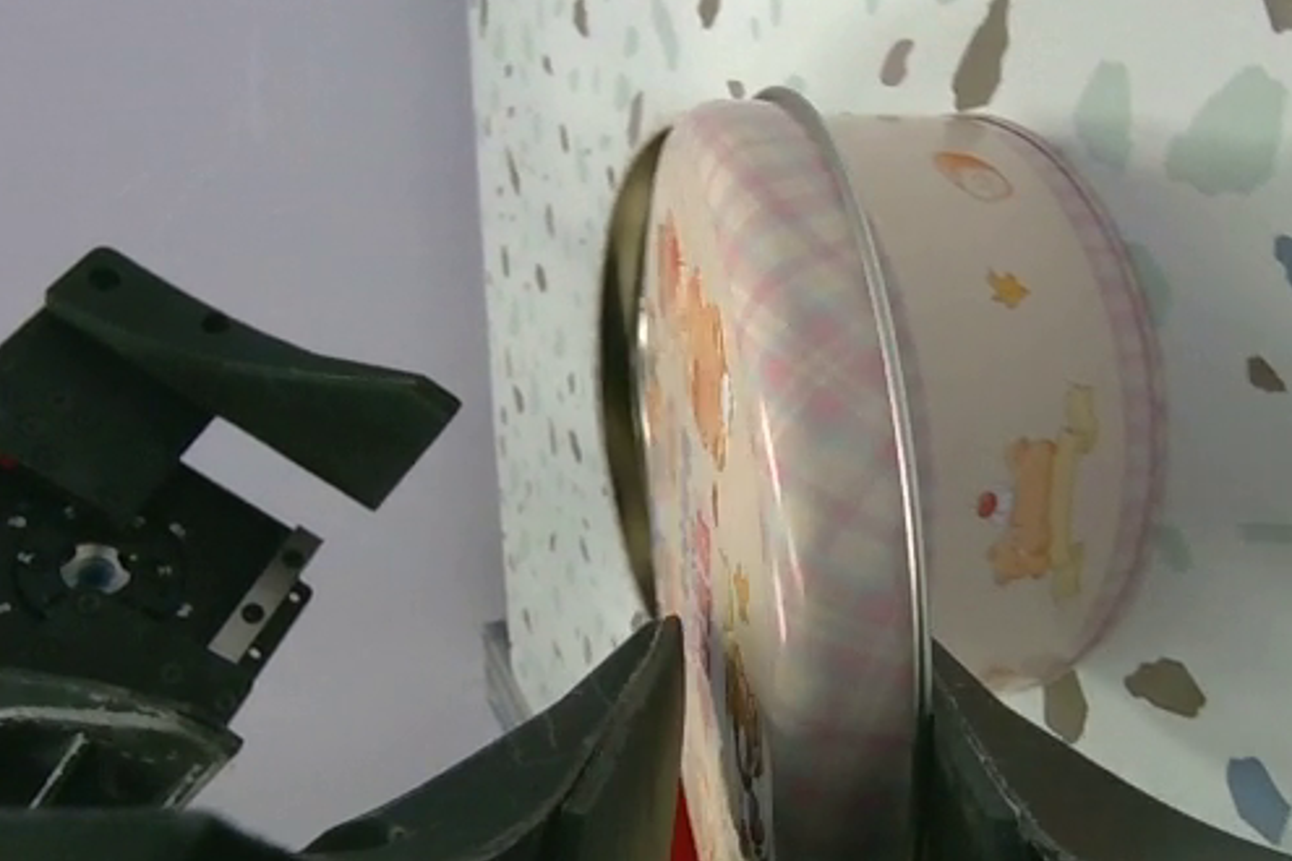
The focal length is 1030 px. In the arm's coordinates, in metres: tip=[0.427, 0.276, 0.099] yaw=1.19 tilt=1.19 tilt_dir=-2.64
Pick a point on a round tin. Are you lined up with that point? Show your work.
Round tin: at (883, 363)
Spot straight below the gripper: (1195, 567)
Error right in the image: about 0.025 m (measured parallel to the ground, though from here the point appears left of the landing spot)
Error up in the image: about 0.042 m
Image right, in the arm's axes = (cos(yaw), sin(yaw)) = (cos(1.19), sin(1.19)) = (0.372, 0.928)
Image up, in the arm's axes = (-sin(yaw), cos(yaw)) = (-0.928, 0.372)
Move = error right * image right + error up * image up = 0.025 * (0.372, 0.928) + 0.042 * (-0.928, 0.372) = (-0.030, 0.039) m
Target = tip + move = (0.427, 0.276) + (-0.030, 0.039) = (0.397, 0.315) m
Distance to move = sqrt((-0.030)^2 + 0.039^2) = 0.049 m
Lined up (within 0.02 m)? 0.049 >= 0.02, so no
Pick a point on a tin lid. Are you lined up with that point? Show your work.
Tin lid: at (773, 374)
Spot straight below the gripper: (1195, 567)
Error right in the image: about 0.024 m (measured parallel to the ground, though from here the point appears left of the landing spot)
Error up in the image: about 0.042 m
Image right, in the arm's axes = (cos(yaw), sin(yaw)) = (cos(1.19), sin(1.19)) = (0.372, 0.928)
Image up, in the arm's axes = (-sin(yaw), cos(yaw)) = (-0.928, 0.372)
Move = error right * image right + error up * image up = 0.024 * (0.372, 0.928) + 0.042 * (-0.928, 0.372) = (-0.030, 0.038) m
Target = tip + move = (0.427, 0.276) + (-0.030, 0.038) = (0.397, 0.314) m
Distance to move = sqrt((-0.030)^2 + 0.038^2) = 0.048 m
Lined up (within 0.02 m)? 0.048 >= 0.02, so no
